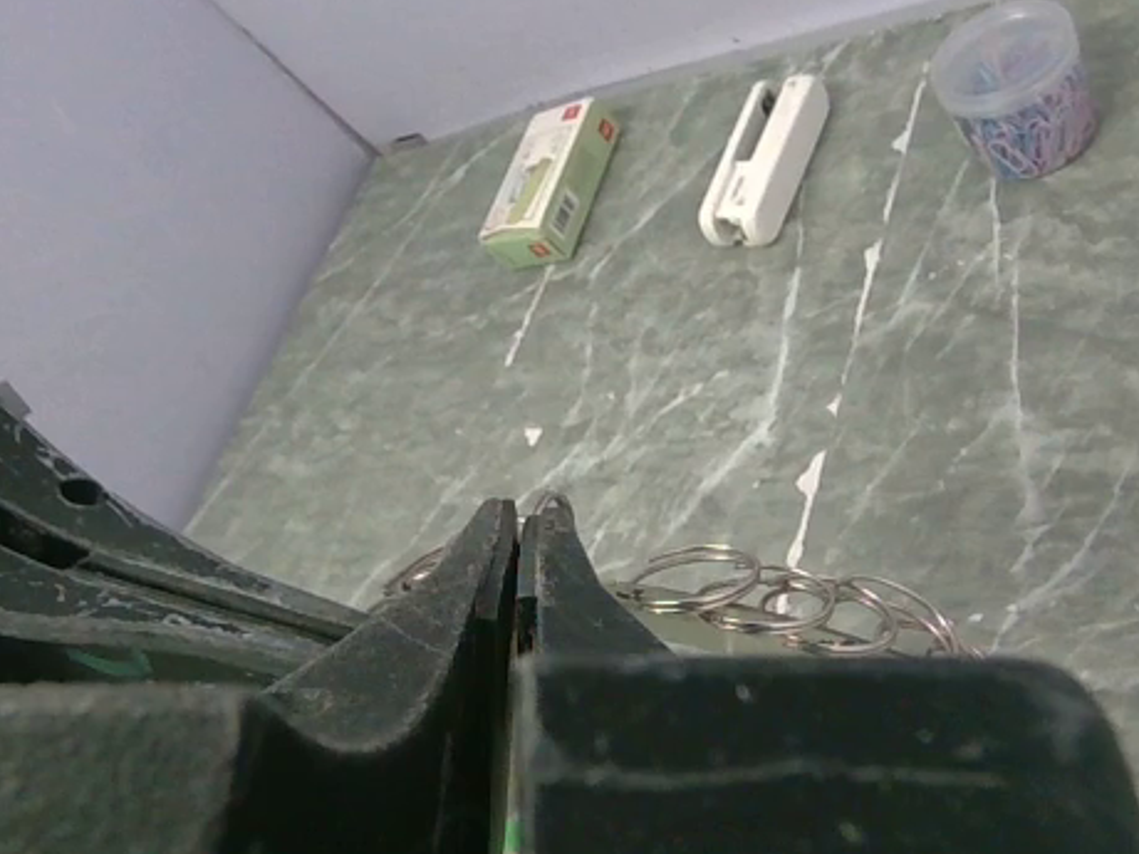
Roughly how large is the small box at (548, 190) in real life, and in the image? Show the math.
True span ≈ 11.8 cm
Endpoints: (516, 265), (589, 100)
Apparent span = √((589 - 516)² + (265 - 100)²) = 180 px
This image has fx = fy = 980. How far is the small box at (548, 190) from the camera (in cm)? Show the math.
Depth = focal length · true span / apparent span = 980 · 11.8 / 180 = 64.2 cm
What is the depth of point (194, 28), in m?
0.773
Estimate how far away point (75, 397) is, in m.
0.705
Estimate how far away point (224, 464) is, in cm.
75.6
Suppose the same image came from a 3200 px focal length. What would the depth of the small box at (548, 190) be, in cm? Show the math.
Depth = focal length · true span / apparent span = 3200 · 11.8 / 180 = 209.8 cm
